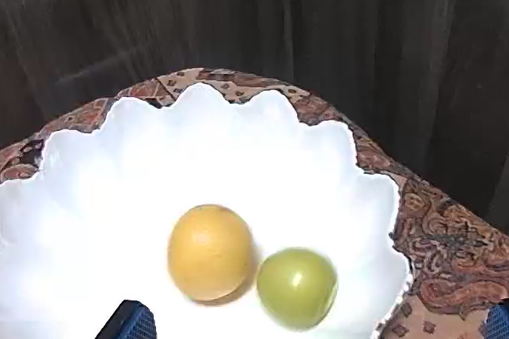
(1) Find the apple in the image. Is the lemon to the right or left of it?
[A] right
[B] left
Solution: [B] left
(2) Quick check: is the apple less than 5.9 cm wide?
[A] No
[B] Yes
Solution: [B] Yes
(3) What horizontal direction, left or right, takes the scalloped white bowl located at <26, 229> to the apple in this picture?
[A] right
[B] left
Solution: [A] right
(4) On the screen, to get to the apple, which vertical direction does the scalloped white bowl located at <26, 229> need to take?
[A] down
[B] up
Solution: [A] down
